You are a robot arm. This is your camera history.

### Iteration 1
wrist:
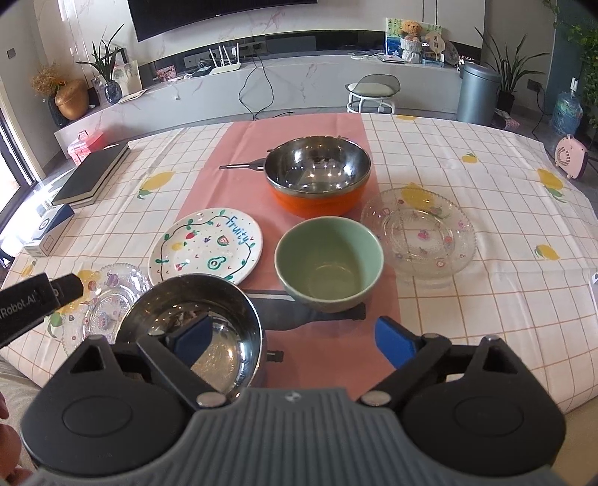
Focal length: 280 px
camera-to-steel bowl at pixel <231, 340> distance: 23 cm
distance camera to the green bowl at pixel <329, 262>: 29 cm
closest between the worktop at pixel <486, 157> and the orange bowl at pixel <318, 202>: The orange bowl

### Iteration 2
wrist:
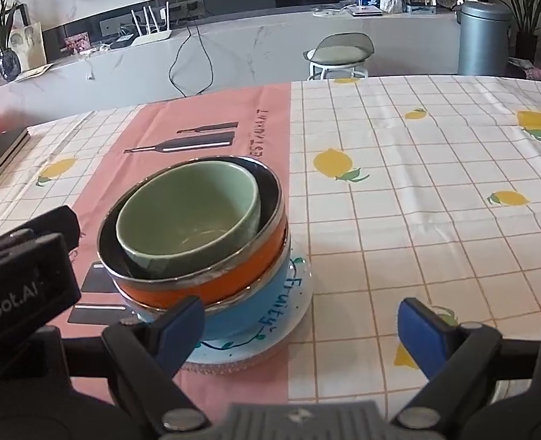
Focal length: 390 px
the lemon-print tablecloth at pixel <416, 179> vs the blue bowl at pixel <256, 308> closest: The blue bowl
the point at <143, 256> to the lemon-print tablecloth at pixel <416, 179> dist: 33 cm
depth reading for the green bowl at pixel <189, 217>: 29 cm
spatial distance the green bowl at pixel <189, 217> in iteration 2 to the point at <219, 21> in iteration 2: 178 cm
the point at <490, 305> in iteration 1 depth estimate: 24 cm
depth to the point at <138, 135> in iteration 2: 63 cm
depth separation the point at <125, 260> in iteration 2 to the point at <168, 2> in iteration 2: 153 cm
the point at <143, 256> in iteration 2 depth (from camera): 22 cm
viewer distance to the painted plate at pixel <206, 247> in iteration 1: 33 cm
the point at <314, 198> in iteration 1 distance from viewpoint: 28 cm
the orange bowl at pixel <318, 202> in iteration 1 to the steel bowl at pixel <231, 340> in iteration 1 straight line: 16 cm
